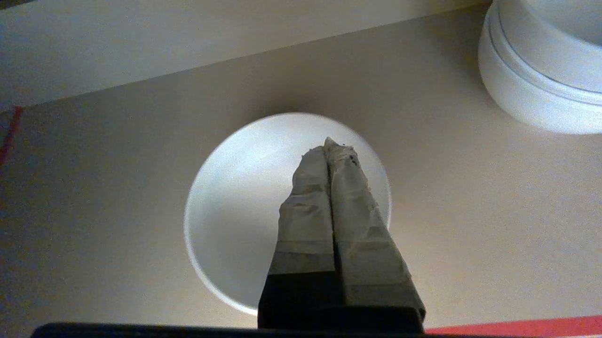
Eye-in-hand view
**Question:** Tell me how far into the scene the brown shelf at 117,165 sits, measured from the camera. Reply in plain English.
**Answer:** 29.3 centimetres from the camera.

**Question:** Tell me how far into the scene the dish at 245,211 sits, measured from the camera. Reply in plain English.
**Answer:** 21.2 centimetres from the camera.

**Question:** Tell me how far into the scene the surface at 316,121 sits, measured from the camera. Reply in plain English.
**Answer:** 20.1 centimetres from the camera.

